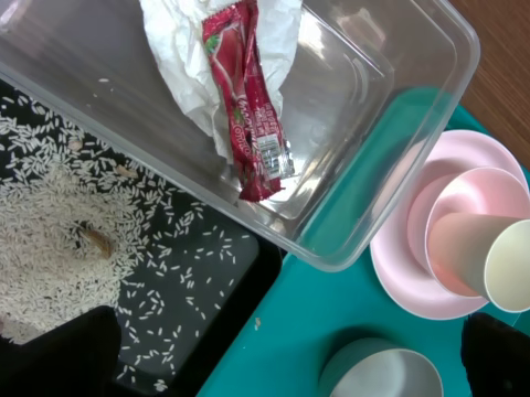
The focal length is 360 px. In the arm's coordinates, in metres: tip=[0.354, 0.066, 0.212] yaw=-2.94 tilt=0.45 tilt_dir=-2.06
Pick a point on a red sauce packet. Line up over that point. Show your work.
Red sauce packet: pixel (261, 156)
Where the gripper would land: (216, 210)
Offset right in the picture ≈ 0.030 m
Offset up in the picture ≈ 0.046 m
Picture right, in the arm's axes = (cos(yaw), sin(yaw)) = (cos(-2.94), sin(-2.94)) = (-0.980, -0.200)
Picture up, in the arm's axes = (-sin(yaw), cos(yaw)) = (0.200, -0.980)
Move = offset right * picture right + offset up * picture up = 0.030 * (-0.980, -0.200) + 0.046 * (0.200, -0.980) = (-0.020, -0.051) m
Target = tip + move = (0.354, 0.066) + (-0.020, -0.051) = (0.334, 0.015) m
Distance to move = sqrt((-0.020)^2 + (-0.051)^2) = 0.055 m
Lined up before the move (within 0.02 m)? 0.055 >= 0.02, so no
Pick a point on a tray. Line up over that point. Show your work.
Tray: pixel (321, 309)
Where the gripper would land: (216, 210)
Offset right in the picture ≈ 0.095 m
Offset up in the picture ≈ -0.097 m
Picture right, in the arm's axes = (cos(yaw), sin(yaw)) = (cos(-2.94), sin(-2.94)) = (-0.980, -0.200)
Picture up, in the arm's axes = (-sin(yaw), cos(yaw)) = (0.200, -0.980)
Move = offset right * picture right + offset up * picture up = 0.095 * (-0.980, -0.200) + (-0.097) * (0.200, -0.980) = (-0.113, 0.076) m
Target = tip + move = (0.354, 0.066) + (-0.113, 0.076) = (0.241, 0.142) m
Distance to move = sqrt((-0.113)^2 + 0.076^2) = 0.136 m
Lined up before the move (within 0.02 m)? 0.136 >= 0.02, so no
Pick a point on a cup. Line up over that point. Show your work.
Cup: pixel (498, 251)
Where the gripper would land: (216, 210)
Offset right in the picture ≈ 0.202 m
Offset up in the picture ≈ -0.025 m
Picture right, in the arm's axes = (cos(yaw), sin(yaw)) = (cos(-2.94), sin(-2.94)) = (-0.980, -0.200)
Picture up, in the arm's axes = (-sin(yaw), cos(yaw)) = (0.200, -0.980)
Move = offset right * picture right + offset up * picture up = 0.202 * (-0.980, -0.200) + (-0.025) * (0.200, -0.980) = (-0.203, -0.016) m
Target = tip + move = (0.354, 0.066) + (-0.203, -0.016) = (0.151, 0.050) m
Distance to move = sqrt((-0.203)^2 + (-0.016)^2) = 0.204 m
Lined up before the move (within 0.02 m)? 0.204 >= 0.02, so no
